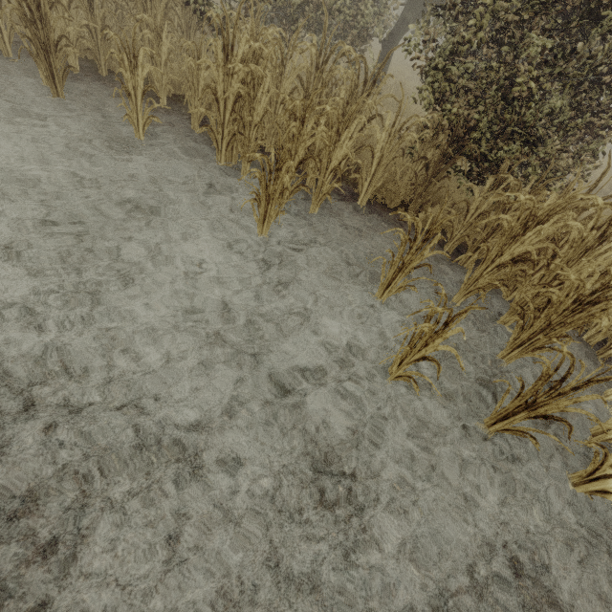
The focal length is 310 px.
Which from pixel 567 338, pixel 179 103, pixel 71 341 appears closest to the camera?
pixel 71 341

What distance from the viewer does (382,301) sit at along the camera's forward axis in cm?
377

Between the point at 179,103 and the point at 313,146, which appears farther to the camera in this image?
the point at 179,103

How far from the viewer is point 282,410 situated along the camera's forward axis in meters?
2.56

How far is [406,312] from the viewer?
384 cm

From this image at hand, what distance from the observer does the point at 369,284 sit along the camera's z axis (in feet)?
13.1

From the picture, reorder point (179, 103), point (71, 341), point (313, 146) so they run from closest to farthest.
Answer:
1. point (71, 341)
2. point (313, 146)
3. point (179, 103)

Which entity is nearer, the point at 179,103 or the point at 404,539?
the point at 404,539

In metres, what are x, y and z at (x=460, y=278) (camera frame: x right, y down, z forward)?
(2.37, -0.42, 4.70)

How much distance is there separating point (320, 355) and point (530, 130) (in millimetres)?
5332

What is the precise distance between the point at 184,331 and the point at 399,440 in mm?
2150

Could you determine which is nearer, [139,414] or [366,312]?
[139,414]

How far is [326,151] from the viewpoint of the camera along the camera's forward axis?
393cm

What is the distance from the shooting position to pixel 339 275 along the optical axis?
12.9ft

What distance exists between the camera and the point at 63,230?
3.11 meters

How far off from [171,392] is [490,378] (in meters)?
3.35

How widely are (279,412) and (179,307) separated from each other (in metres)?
1.38

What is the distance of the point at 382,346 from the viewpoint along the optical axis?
335 cm

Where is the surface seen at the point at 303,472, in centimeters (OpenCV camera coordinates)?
(-2, 125, 230)

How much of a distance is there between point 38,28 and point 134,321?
14.9 ft

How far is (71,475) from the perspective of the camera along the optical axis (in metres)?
1.91

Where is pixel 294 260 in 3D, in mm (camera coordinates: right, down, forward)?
(-151, -573, 3861)

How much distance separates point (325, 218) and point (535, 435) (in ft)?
12.2
